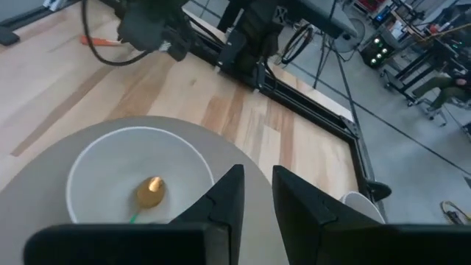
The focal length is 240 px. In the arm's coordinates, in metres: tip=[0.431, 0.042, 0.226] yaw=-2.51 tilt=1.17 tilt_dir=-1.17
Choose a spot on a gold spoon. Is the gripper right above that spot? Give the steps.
Gold spoon: pixel (152, 191)
Spot straight below the gripper: below the image
Offset right in the image ≈ -0.018 m
Offset up in the image ≈ 0.092 m
Image right, in the arm's axes = (cos(yaw), sin(yaw)) = (cos(-2.51), sin(-2.51)) = (-0.807, -0.590)
Image up, in the arm's axes = (-sin(yaw), cos(yaw)) = (0.590, -0.807)
Move = offset right * image right + offset up * image up = -0.018 * (-0.807, -0.590) + 0.092 * (0.590, -0.807) = (0.069, -0.064) m
Target = tip + move = (0.431, 0.042) + (0.069, -0.064) = (0.500, -0.022) m
Distance to move = sqrt(0.069^2 + (-0.064)^2) = 0.094 m
Lined up (within 0.02 m)? 0.094 >= 0.02, so no
